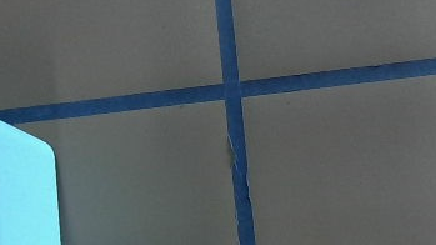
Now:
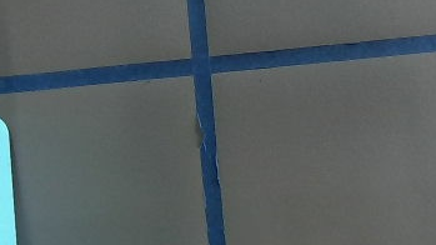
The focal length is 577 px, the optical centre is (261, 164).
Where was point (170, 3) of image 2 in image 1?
[202, 32]
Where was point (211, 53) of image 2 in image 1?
[241, 78]
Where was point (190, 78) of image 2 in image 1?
[222, 102]
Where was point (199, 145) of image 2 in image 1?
[230, 166]
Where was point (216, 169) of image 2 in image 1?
[247, 188]
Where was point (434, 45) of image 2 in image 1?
out of view
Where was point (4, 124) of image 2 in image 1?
[50, 148]
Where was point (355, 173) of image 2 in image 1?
[381, 190]
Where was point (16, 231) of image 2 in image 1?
out of view
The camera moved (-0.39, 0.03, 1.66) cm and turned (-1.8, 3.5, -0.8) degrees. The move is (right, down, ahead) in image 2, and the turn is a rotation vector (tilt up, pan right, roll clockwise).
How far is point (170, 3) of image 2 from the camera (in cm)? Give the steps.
Match in image 1: (202, 32)
Lens distortion: small
With the camera's turn undone = (202, 32) rotated by (1.8, -3.5, 0.8) degrees = (168, 11)
Parallax in y = 11 − 3 = 8 px, too small to triangulate
Depth ≈ 34.3 cm
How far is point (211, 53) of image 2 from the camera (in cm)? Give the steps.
Match in image 1: (241, 78)
Lens distortion: small
With the camera's turn undone = (241, 78) rotated by (1.8, -3.5, 0.8) degrees = (207, 58)
Parallax in y = 58 − 53 = 5 px, too small to triangulate
Depth ≈ 34.1 cm
